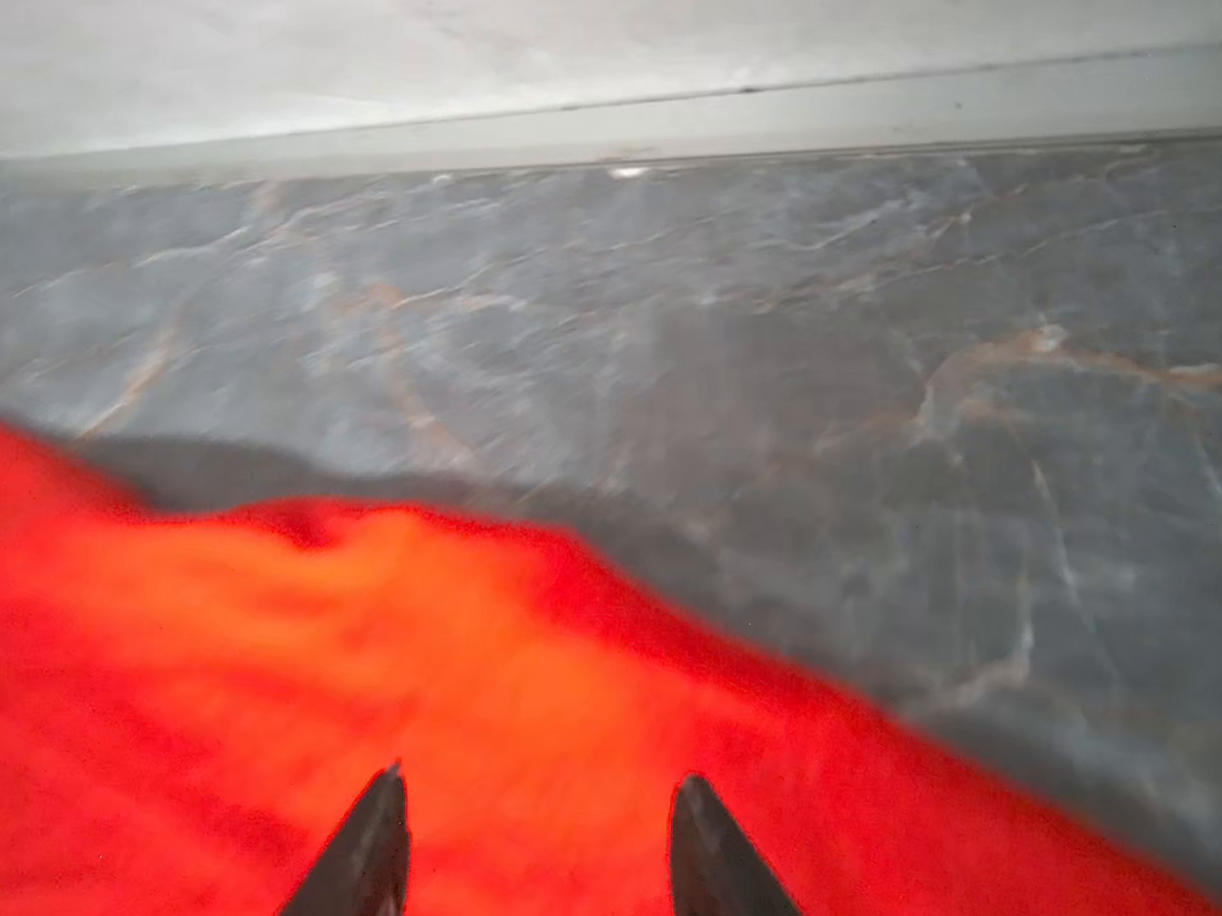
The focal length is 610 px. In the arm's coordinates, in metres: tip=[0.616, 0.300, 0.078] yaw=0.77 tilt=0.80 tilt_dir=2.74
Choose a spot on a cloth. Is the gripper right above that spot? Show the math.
Cloth: pixel (59, 711)
Spot straight below the gripper: (626, 738)
Offset right in the image ≈ -0.203 m
Offset up in the image ≈ -0.002 m
Image right, in the arm's axes = (cos(yaw), sin(yaw)) = (cos(0.77), sin(0.77)) = (0.718, 0.696)
Image up, in the arm's axes = (-sin(yaw), cos(yaw)) = (-0.696, 0.718)
Move = offset right · image right + offset up · image up = -0.203 · (0.718, 0.696) + (-0.002) · (-0.696, 0.718) = (-0.144, -0.143) m
Goal = tip + move = (0.616, 0.300) + (-0.144, -0.143) = (0.472, 0.157) m
Length of the move = √((-0.144)² + (-0.143)²) = 0.203 m
Lined up (within 0.02 m)? 0.203 ≥ 0.02, so no
